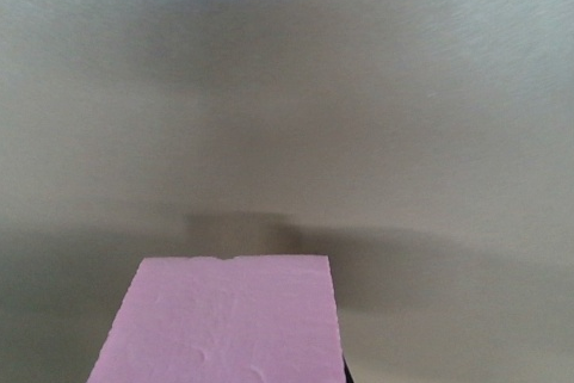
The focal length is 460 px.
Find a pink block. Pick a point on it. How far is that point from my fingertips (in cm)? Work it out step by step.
Where the fingertips would meet: at (232, 364), depth ≈ 16.4 cm
Pink block: at (216, 382), depth ≈ 11.0 cm
Forward = object depth - fingertip depth = 11.0 - 16.4 = -5.4 cm
Right of the fingertips ≈ 0.0 cm
Down from the fingertips ≈ -1.5 cm
Straight-line distance = √(forward² + right² + down²) = √((-5.4)² + 0.0² + (-1.5)²) = 5.6 cm
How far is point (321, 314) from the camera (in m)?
0.132
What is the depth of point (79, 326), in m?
0.242
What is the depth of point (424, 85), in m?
0.163
